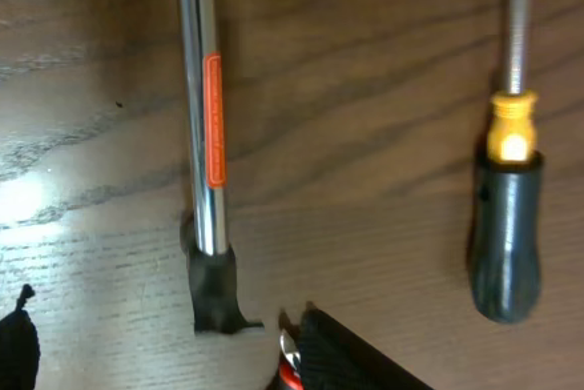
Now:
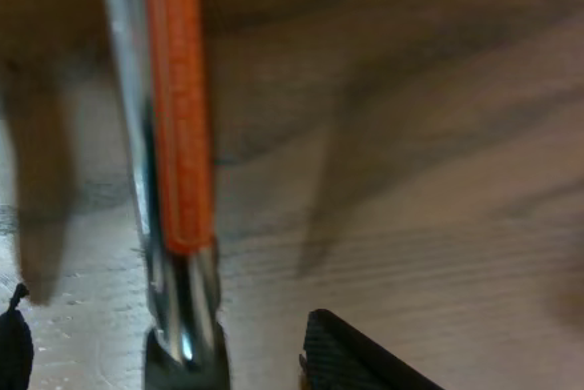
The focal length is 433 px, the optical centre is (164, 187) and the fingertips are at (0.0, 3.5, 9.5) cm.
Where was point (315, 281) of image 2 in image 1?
[285, 239]
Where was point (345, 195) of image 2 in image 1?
[296, 180]
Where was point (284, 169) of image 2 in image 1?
[262, 164]
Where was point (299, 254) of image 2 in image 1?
[274, 219]
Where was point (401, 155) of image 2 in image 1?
[325, 156]
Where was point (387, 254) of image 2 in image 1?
[327, 220]
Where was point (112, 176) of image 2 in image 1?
[165, 167]
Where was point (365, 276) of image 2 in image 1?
[314, 236]
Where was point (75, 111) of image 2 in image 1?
[148, 129]
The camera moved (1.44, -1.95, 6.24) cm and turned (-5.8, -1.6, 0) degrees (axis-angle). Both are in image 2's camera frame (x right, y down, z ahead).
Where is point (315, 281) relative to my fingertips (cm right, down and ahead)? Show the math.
In image 1: (285, 239)
Lens distortion: small
Corrected for the turn = (285, 239) rotated by (5.8, 1.6, 0) degrees = (297, 195)
Parallax in y = 195 - 281 = -86 px
Pixels from centre = 195 - 187 = 8 px
Depth = (focal length * move down - pixels from centre * move ahead) / parallax = (433 * (-1.95) - 8 * 6.24) / (-86) = (-844.35 - 49.92) / (-86) = -894.27 / (-86) = 10.4 cm
Right of the camera = (x - centre x) * depth / focal length = (315 - 164) * 10.4 / 433 = 3.6 cm
Down from the camera = (y - centre y) * depth / focal length = (281 - 187) * 10.4 / 433 = 2.3 cm
Offset = (right, down, depth) - fingertips = (3.6, 2.3, 10.4) - (0.0, 3.5, 9.5) = (3.6, -1.2, 0.9) cm
Between the fingers? maybe
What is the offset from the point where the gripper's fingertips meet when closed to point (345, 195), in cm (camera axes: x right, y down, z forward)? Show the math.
In image 1: (296, 180)
Lens distortion: small
Corrected for the turn = (296, 180) rotated by (5.8, 1.6, 0) degrees = (310, 136)
Parallax in y = 136 - 195 = -59 px
Pixels from centre = 136 - 187 = -51 px
Depth = (focal length * move down - pixels from centre * move ahead) / parallax = (433 * (-1.95) - (-51) * 6.24) / (-59) = (-844.35 - (-318.24)) / (-59) = -526.11 / (-59) = 8.9 cm
Right of the camera = (x - centre x) * depth / focal length = (345 - 164) * 8.9 / 433 = 3.7 cm
Down from the camera = (y - centre y) * depth / focal length = (195 - 187) * 8.9 / 433 = 0.2 cm
Offset = (right, down, depth) - fingertips = (3.7, 0.2, 8.9) - (0.0, 3.5, 9.5) = (3.7, -3.3, -0.6) cm
Between the fingers? no
